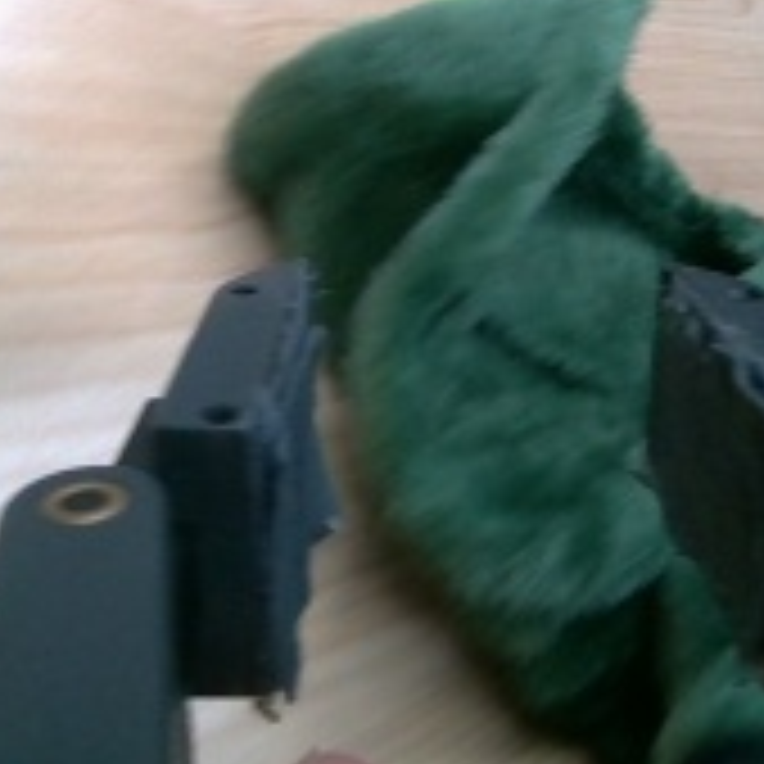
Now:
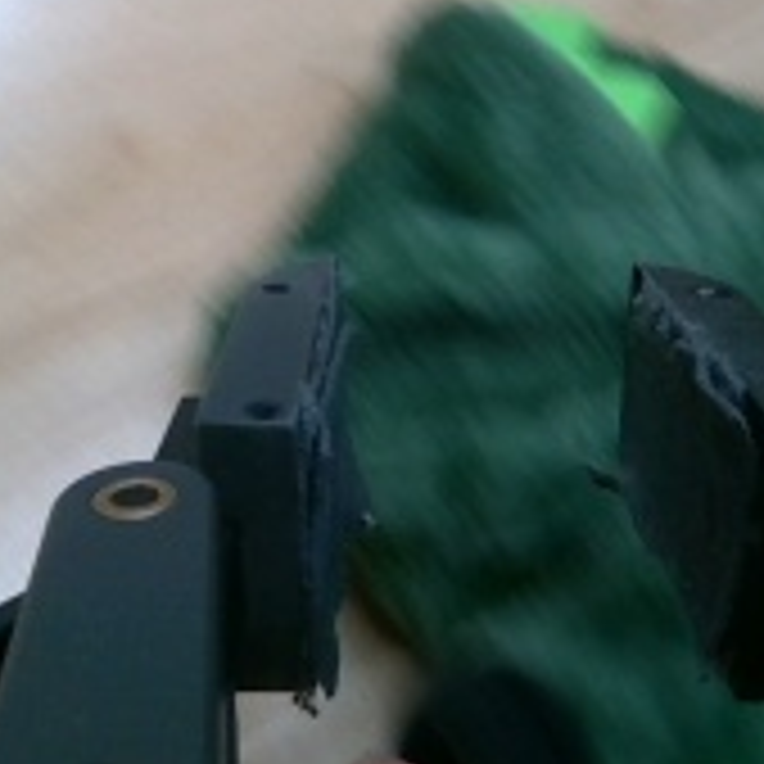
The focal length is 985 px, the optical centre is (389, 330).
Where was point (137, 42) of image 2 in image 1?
out of view
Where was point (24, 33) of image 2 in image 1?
out of view
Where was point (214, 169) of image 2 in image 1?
out of view
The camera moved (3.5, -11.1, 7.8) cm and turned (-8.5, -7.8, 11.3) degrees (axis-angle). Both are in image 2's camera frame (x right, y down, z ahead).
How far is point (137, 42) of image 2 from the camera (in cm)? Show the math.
In image 1: out of view, so can't triangulate
Estimated depth ~ 16.8 cm
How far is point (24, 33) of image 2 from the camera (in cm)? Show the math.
In image 1: out of view, so can't triangulate
Estimated depth ~ 16.2 cm
